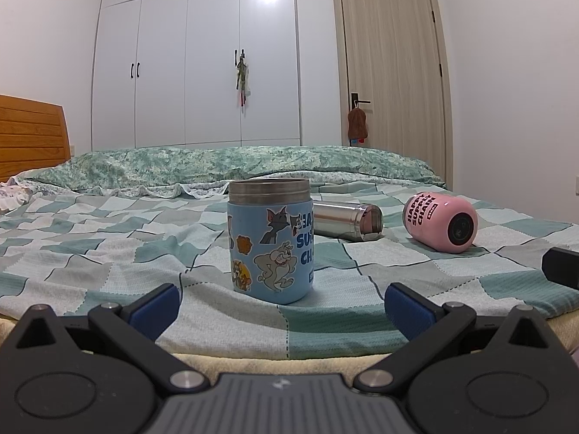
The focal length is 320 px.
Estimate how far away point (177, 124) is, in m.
2.329
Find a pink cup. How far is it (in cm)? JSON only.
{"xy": [443, 223], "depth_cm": 39.2}
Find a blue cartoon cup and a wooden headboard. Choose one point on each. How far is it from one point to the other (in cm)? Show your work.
Blue cartoon cup: pixel (268, 213), depth ≈ 27.4 cm
Wooden headboard: pixel (11, 129), depth ≈ 131.0 cm
Difference across the image ≈ 158.6 cm
Depth difference = 131.0 − 27.4 = 103.6 cm
Straight-line distance = √(difference across the image² + depth difference²) = √(158.6² + 103.6²) = 189.4 cm
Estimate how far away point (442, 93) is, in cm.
226.7
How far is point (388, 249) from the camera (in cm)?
42.9
